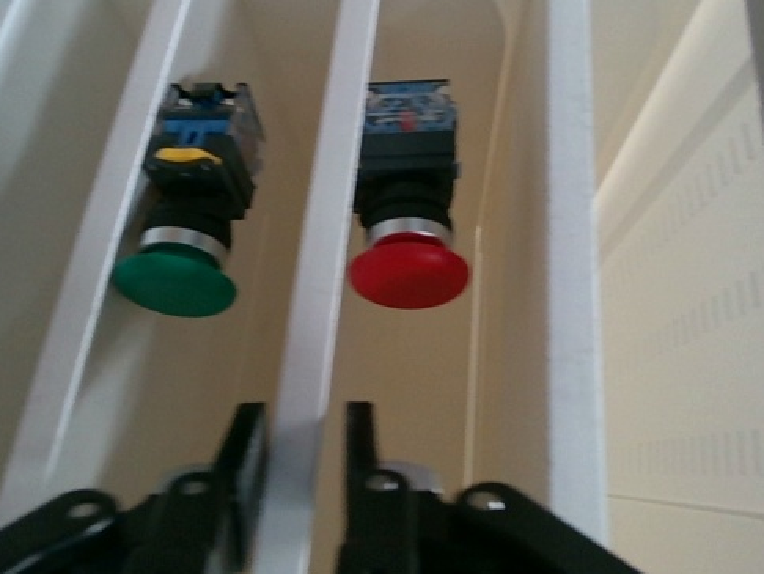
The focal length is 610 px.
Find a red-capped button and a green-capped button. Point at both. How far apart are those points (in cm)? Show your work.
Red-capped button: pixel (409, 271), depth ≈ 18.3 cm
Green-capped button: pixel (172, 279), depth ≈ 18.4 cm
Offset across the image ≈ 7.2 cm
Depth offset = 18.4 - 18.3 = 0.1 cm
Total distance = √(offset across the image² + depth offset²) = √(7.2² + 0.1²) = 7.2 cm
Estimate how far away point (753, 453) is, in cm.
18.7
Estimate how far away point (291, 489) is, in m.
0.139
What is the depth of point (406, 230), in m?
0.183
